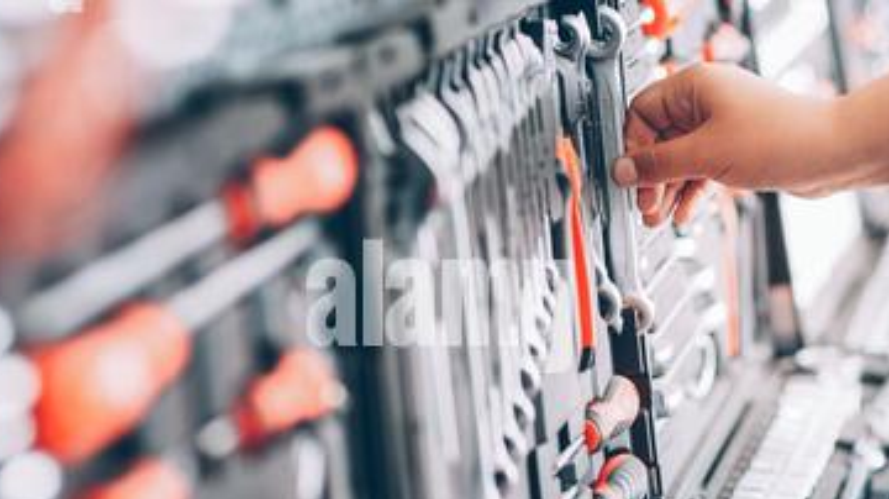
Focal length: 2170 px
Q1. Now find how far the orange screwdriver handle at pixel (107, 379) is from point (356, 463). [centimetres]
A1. 18.3

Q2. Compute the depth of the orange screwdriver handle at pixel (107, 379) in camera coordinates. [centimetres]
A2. 99.2

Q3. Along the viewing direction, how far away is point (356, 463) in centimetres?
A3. 113.2

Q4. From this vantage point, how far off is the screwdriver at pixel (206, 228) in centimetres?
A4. 103.8

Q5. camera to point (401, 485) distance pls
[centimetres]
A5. 113.8

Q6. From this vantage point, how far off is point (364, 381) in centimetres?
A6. 113.1

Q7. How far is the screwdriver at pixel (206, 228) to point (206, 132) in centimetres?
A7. 4.6

